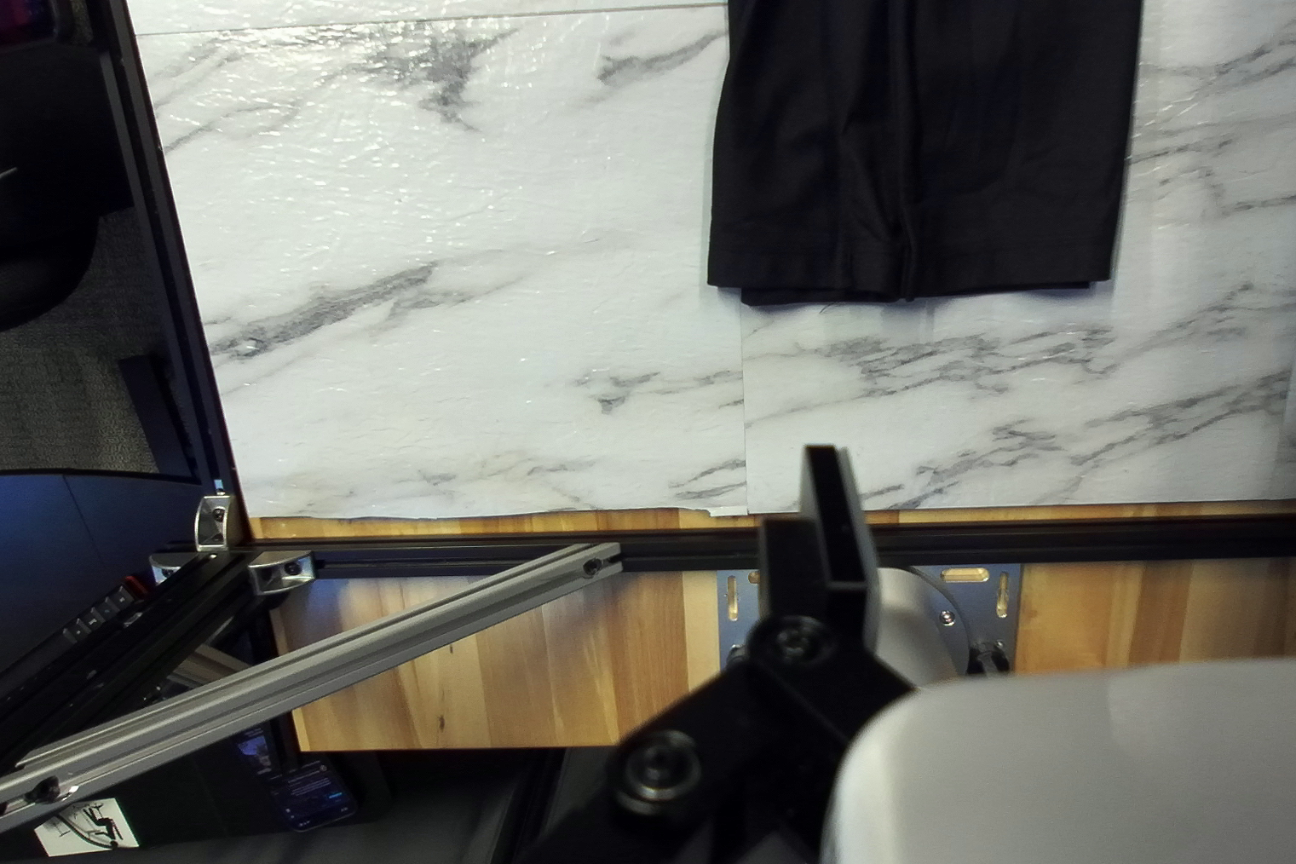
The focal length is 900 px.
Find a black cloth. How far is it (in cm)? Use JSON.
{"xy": [922, 123], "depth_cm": 45.6}
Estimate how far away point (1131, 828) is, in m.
0.07
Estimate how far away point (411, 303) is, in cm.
50.5
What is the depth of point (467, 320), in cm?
50.7
